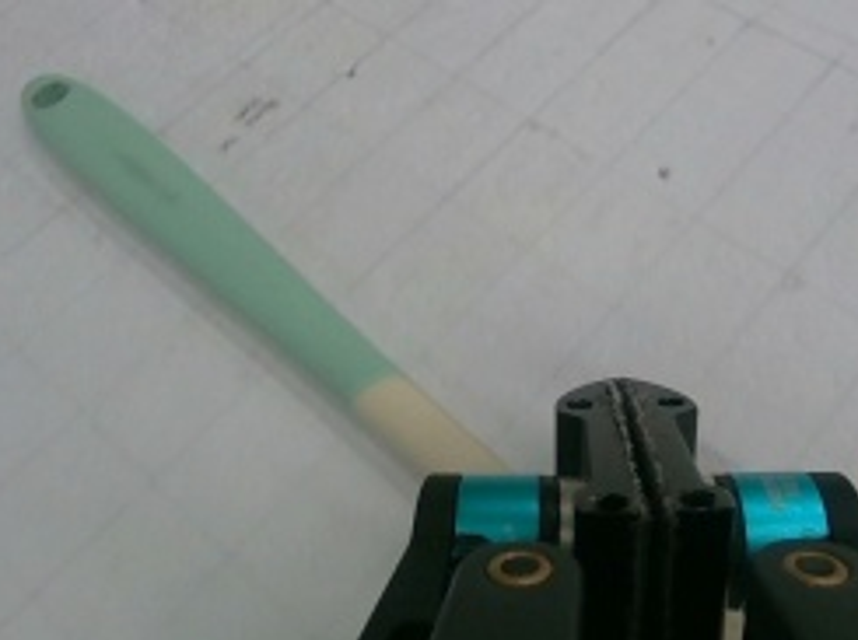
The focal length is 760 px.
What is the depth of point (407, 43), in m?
0.160
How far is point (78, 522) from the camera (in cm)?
12.1
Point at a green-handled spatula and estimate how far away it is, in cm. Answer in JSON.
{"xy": [208, 229], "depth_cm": 14.3}
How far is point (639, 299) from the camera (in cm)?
13.2
